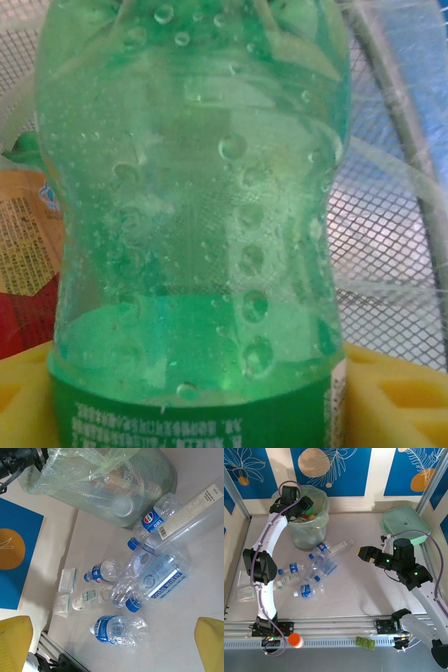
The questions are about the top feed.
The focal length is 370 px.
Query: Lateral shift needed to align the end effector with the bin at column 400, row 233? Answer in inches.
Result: It's 2.9 inches to the right.
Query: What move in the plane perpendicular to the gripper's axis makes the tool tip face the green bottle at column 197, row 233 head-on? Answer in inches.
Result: About 0.1 inches to the left and 1.7 inches up.
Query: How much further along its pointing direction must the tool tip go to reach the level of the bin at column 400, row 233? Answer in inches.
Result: The bin at column 400, row 233 is 2.0 inches ahead.
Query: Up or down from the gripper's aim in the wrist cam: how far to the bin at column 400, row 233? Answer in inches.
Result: Offset is 0.4 inches up.
